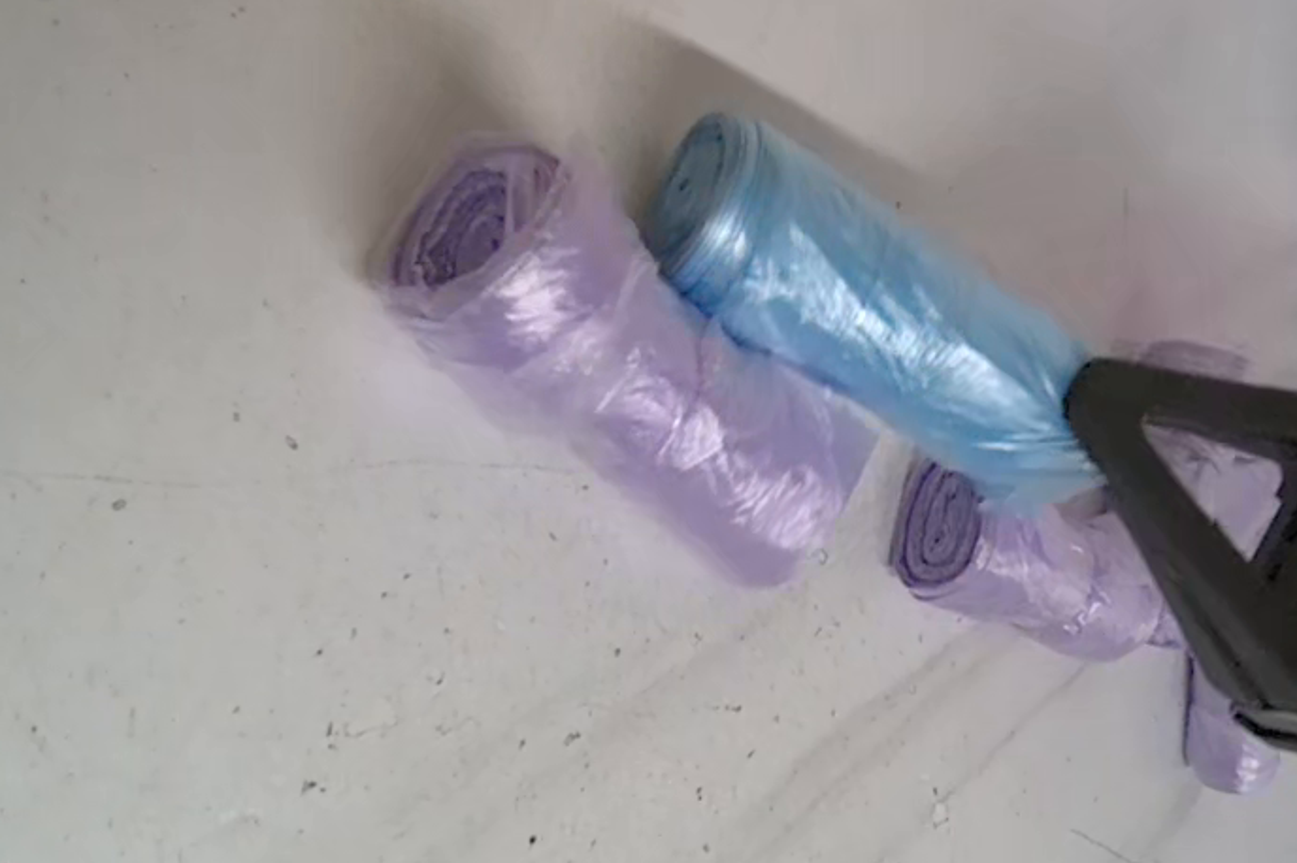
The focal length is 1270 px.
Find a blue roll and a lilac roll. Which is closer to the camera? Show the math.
Blue roll: at (790, 259), depth ≈ 24.0 cm
Lilac roll: at (526, 289), depth ≈ 20.1 cm
Comparison: 20.1 < 24.0
Closer: lilac roll
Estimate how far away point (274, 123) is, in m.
0.196
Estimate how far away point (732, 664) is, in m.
0.297
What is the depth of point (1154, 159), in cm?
45.4
